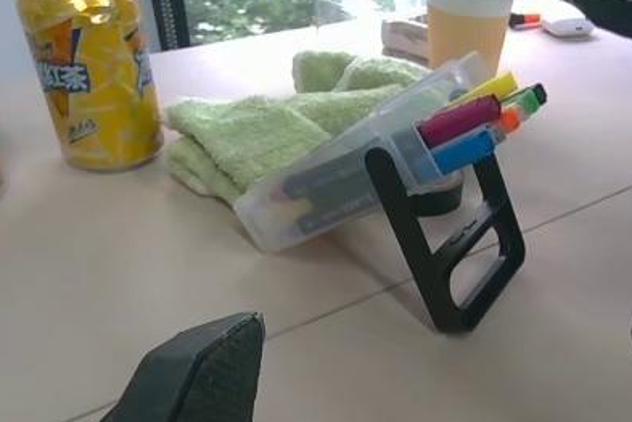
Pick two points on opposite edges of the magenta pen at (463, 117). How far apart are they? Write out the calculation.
True size ~ 3.3 cm
Opposite edges: (421, 137), (499, 102)
Apparent size = sqrt((499 - 421)**2 + (137 - 102)**2) = 85 px
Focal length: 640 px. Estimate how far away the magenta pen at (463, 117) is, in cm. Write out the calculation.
Depth = focal length * true size / apparent size = 640 * 3.3 / 85 = 24.8 cm
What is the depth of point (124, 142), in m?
0.366
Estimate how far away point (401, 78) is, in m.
0.398
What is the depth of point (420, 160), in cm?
25.3
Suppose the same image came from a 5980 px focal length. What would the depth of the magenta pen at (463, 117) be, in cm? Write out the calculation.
Depth = focal length * true size / apparent size = 5980 * 3.3 / 85 = 232.2 cm
